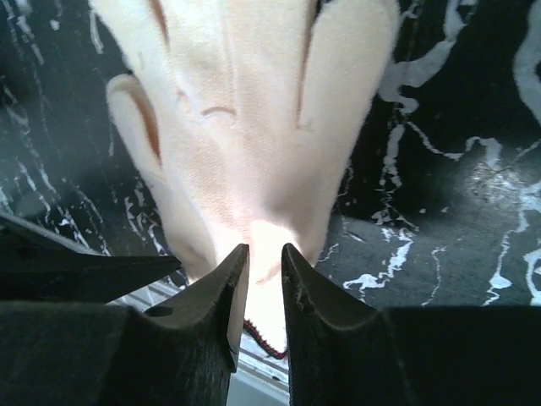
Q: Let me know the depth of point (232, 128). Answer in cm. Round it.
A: 14
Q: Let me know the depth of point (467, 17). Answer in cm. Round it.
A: 10
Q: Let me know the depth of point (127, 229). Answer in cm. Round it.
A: 27
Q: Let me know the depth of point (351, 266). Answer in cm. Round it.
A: 17
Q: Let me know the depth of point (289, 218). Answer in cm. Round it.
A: 16
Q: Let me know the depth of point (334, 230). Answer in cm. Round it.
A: 16
